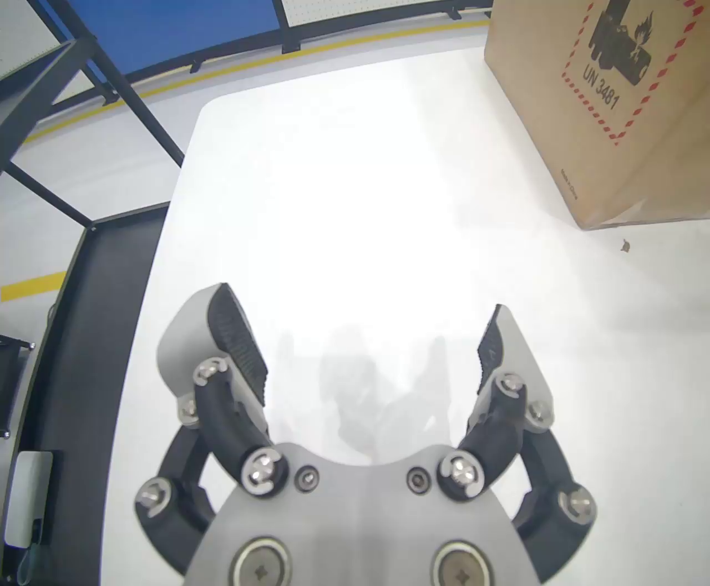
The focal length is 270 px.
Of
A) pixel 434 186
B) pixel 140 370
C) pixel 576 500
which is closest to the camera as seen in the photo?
pixel 576 500

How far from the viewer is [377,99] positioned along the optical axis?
33.0 cm

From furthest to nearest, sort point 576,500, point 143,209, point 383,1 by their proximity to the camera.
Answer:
point 383,1, point 143,209, point 576,500

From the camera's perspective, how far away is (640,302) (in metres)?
0.18

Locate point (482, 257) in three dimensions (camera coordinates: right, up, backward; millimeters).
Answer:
(100, 29, -219)

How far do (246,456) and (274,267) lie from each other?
195 mm

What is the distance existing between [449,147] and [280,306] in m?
0.24

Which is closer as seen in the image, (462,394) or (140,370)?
(462,394)

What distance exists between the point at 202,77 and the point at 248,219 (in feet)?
7.61

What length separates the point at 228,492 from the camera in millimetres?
166

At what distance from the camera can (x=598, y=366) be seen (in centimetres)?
17.2

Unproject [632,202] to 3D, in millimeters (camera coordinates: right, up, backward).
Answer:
(200, 67, -182)

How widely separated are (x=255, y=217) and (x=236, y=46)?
2.35m

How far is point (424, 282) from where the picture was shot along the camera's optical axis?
21.7 centimetres

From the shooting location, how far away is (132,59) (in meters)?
1.69

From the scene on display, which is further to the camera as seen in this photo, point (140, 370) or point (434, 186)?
point (434, 186)

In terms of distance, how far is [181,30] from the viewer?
161.1 cm

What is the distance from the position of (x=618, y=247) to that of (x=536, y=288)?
0.275 feet

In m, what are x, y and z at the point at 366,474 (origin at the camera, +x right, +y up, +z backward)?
(0.001, -0.040, -0.058)

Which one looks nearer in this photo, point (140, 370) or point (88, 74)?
point (140, 370)

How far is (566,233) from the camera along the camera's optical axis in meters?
0.22

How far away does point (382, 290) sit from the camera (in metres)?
0.22

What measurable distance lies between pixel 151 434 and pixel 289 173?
0.27m
